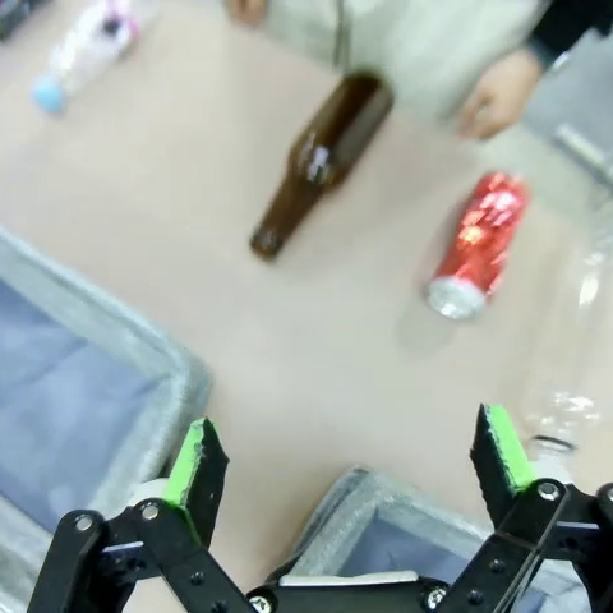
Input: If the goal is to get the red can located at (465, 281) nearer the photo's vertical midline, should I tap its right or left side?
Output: Right.
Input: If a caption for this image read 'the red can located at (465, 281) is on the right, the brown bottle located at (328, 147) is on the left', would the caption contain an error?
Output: No.
